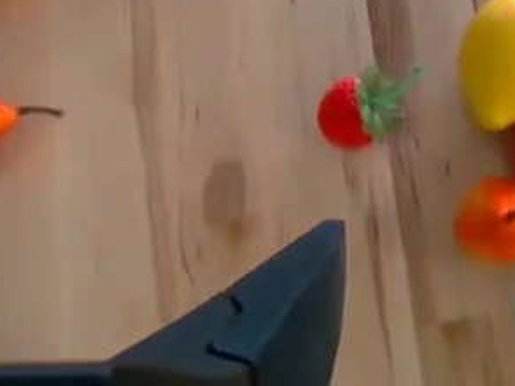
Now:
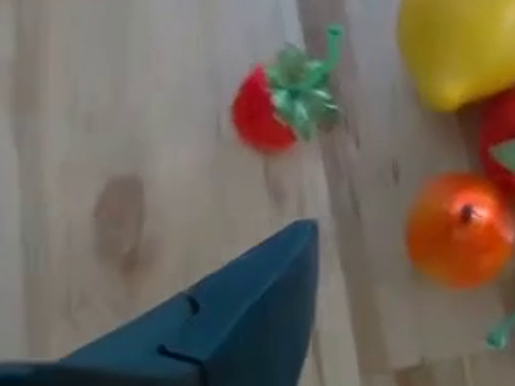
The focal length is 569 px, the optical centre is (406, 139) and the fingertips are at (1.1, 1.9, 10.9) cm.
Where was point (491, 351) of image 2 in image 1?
out of view
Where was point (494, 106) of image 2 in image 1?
out of view
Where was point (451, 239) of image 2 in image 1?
[494, 231]
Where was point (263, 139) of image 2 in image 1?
[346, 140]
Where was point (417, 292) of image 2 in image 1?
[460, 265]
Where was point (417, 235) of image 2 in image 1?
[463, 223]
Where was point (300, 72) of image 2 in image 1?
[377, 89]
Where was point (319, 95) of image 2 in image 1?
[390, 107]
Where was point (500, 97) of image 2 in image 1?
out of view
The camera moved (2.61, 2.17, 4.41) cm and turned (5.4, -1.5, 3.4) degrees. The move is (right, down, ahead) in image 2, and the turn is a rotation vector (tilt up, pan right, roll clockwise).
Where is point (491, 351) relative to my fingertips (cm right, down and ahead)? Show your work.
In image 1: out of view, so can't triangulate
Depth ≈ 15.9 cm
Right of the camera = (x - centre x) × depth / focal length = (491 - 406) × 15.9 / 569 = 2.4 cm
Down from the camera = (y - centre y) × depth / focal length = (351 - 139) × 15.9 / 569 = 5.9 cm
Offset = (right, down, depth) - fingertips = (2.4, 5.9, 15.9) - (1.1, 1.9, 10.9) = (1.3, 4.0, 5.0) cm
Would the fingertips close on that exact spot? no
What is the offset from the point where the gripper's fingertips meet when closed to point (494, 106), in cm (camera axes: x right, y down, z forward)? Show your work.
In image 1: out of view, so can't triangulate
Depth ≈ 16.5 cm
Right of the camera = (x - centre x) × depth / focal length = (494 - 406) × 16.5 / 569 = 2.6 cm
Down from the camera = (y - centre y) × depth / focal length = (106 - 139) × 16.5 / 569 = -1.0 cm
Offset = (right, down, depth) - fingertips = (2.6, -1.0, 16.5) - (1.1, 1.9, 10.9) = (1.5, -2.9, 5.6) cm
Would the fingertips close on that exact spot? no
